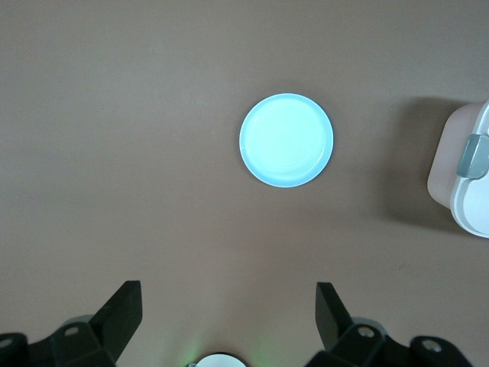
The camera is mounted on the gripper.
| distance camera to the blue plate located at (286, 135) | 59.6 centimeters |
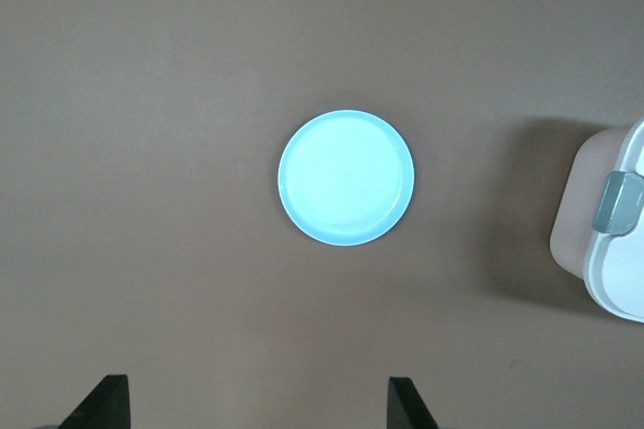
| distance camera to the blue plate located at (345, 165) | 60.8 centimeters |
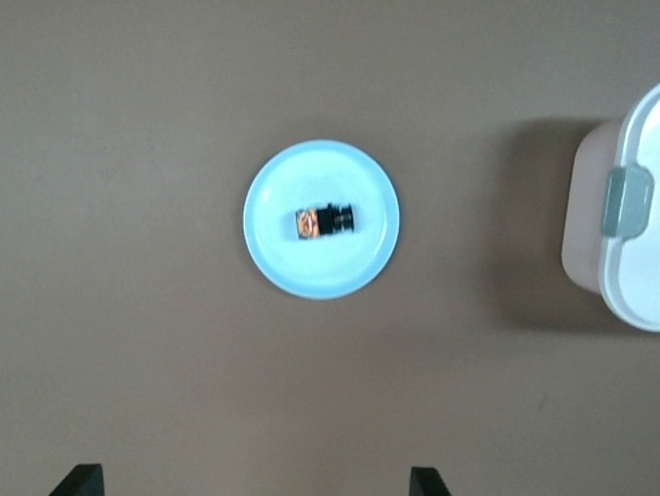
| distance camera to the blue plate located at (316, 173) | 61.8 centimeters |
